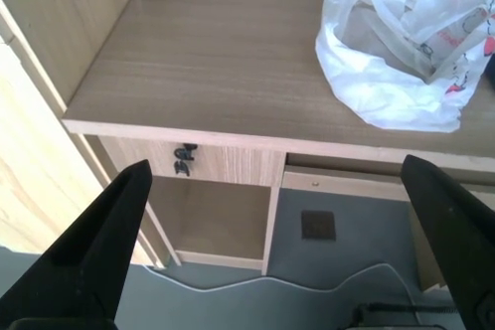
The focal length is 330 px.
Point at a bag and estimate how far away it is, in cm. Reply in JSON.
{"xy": [405, 49], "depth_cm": 53.7}
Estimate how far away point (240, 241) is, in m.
0.983
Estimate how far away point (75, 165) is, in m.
0.564
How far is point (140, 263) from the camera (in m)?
0.978
